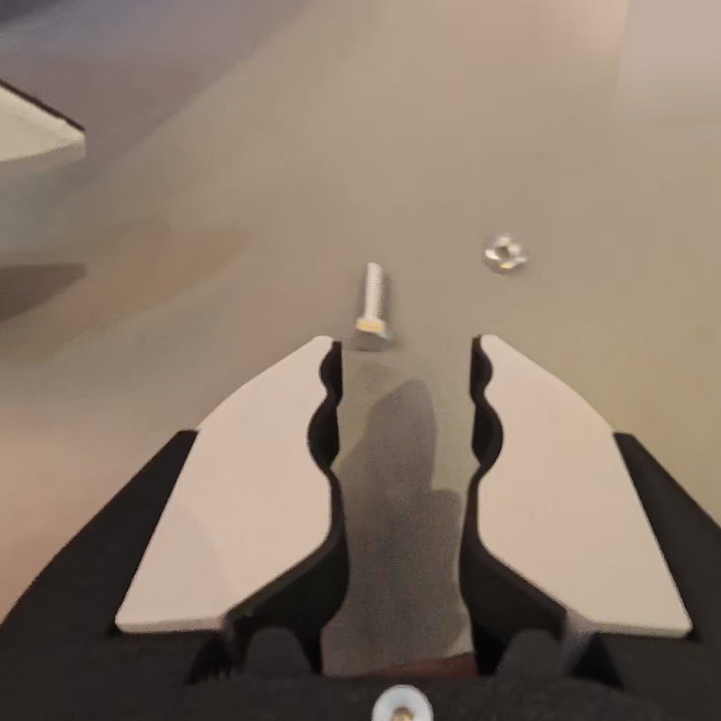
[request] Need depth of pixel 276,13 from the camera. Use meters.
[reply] about 0.217m
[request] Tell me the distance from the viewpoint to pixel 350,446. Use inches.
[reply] about 6.5in
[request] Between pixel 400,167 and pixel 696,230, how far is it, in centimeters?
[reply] about 12.4cm
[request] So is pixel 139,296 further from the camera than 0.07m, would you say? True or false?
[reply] true
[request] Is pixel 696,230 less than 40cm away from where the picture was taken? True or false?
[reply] true
